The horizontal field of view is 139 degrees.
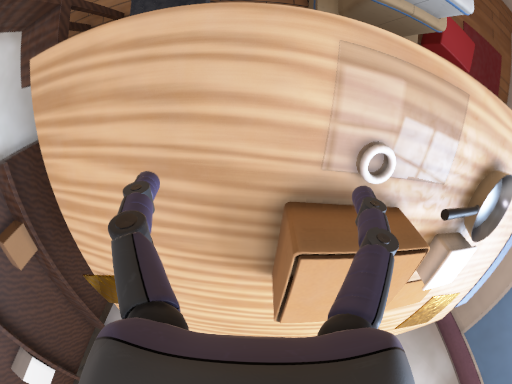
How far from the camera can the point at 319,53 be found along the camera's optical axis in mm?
235

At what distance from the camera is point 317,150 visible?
306 mm

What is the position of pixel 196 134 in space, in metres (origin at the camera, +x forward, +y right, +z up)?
(0.297, -0.088, 0.085)

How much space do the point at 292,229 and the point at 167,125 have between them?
239 mm

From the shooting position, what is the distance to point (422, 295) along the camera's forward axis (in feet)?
1.778

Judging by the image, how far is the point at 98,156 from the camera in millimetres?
312

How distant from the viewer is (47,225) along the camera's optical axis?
86.7cm

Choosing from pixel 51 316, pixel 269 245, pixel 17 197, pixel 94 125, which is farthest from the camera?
pixel 51 316

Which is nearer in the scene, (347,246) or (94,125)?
(347,246)

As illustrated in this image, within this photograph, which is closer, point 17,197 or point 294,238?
point 294,238

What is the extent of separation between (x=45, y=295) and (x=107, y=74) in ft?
4.911

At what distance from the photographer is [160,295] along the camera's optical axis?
5.5cm

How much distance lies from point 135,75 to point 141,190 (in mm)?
251

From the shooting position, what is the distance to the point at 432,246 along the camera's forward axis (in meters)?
0.399

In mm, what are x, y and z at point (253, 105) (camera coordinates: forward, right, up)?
(276, -3, 119)

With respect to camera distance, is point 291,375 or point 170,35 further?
point 170,35

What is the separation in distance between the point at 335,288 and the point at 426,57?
0.403m

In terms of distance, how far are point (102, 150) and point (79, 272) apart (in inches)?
60.46

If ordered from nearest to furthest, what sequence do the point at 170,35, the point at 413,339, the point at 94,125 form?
the point at 170,35
the point at 94,125
the point at 413,339

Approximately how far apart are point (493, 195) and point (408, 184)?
0.399 metres

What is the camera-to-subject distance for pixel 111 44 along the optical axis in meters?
0.217

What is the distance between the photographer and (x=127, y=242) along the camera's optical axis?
70mm

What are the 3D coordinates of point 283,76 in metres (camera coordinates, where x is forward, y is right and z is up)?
(0.254, 0.037, 0.156)
